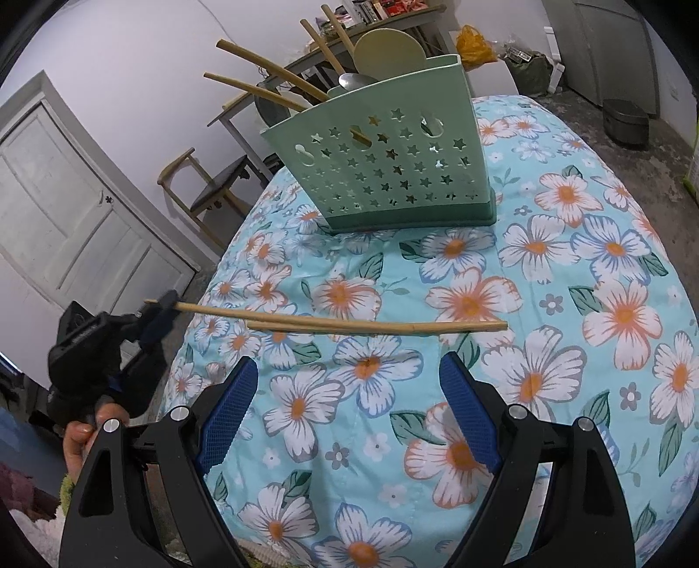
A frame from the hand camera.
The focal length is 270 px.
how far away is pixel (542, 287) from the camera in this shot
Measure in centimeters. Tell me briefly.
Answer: From where the picture was taken, pixel (542, 287) is about 15.1 centimeters away.
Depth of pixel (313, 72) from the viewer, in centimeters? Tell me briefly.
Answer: Pixel (313, 72) lies at roughly 162.6 centimeters from the camera.
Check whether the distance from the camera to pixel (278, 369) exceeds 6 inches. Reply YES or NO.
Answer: YES
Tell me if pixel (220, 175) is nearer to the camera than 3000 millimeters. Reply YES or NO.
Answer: YES
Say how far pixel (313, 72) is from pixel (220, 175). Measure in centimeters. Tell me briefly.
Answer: Between pixel (313, 72) and pixel (220, 175), the distance is 116.8 centimeters.
